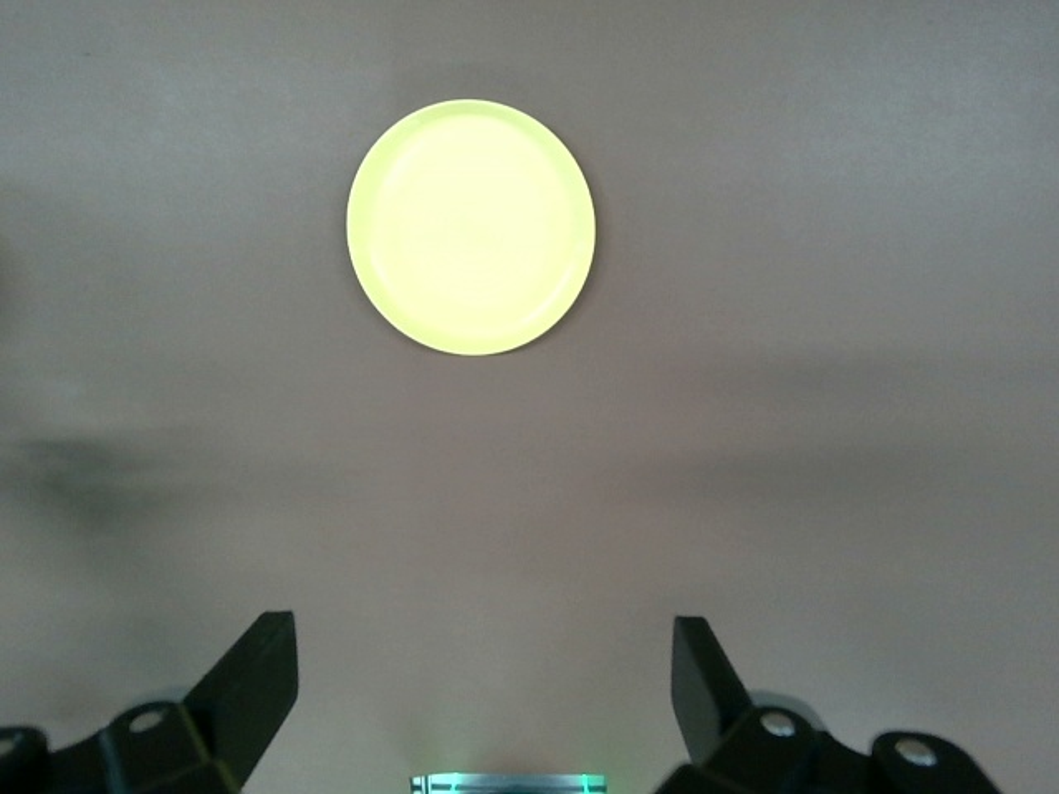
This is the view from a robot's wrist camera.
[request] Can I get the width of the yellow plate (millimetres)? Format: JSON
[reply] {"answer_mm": 187}
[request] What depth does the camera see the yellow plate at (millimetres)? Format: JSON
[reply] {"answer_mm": 489}
